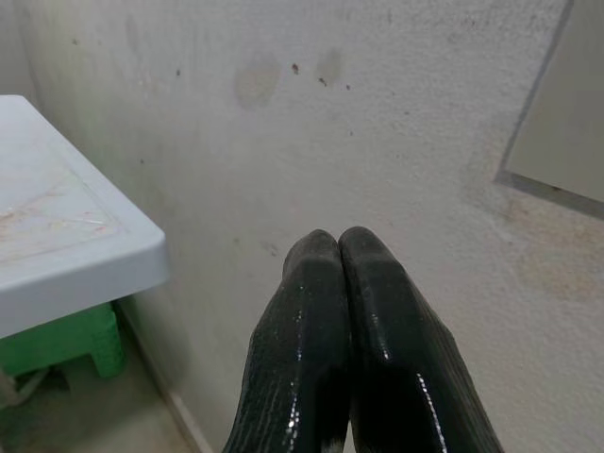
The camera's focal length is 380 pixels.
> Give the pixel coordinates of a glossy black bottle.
Glossy black bottle not found
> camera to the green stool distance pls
About 0.92 m
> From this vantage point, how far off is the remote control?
Not in view
